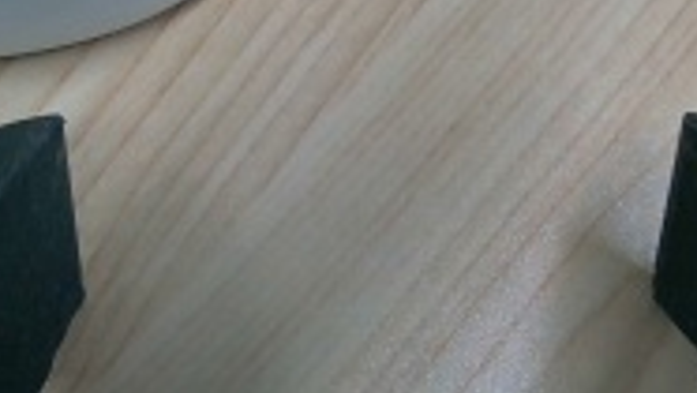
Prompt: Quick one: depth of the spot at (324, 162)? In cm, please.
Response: Approximately 11.1 centimetres

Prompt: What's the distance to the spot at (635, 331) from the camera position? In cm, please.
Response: Approximately 10.3 centimetres

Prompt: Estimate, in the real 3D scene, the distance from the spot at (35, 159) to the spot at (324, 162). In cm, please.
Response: Approximately 4.1 centimetres

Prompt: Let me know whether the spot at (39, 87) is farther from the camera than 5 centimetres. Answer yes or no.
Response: Yes

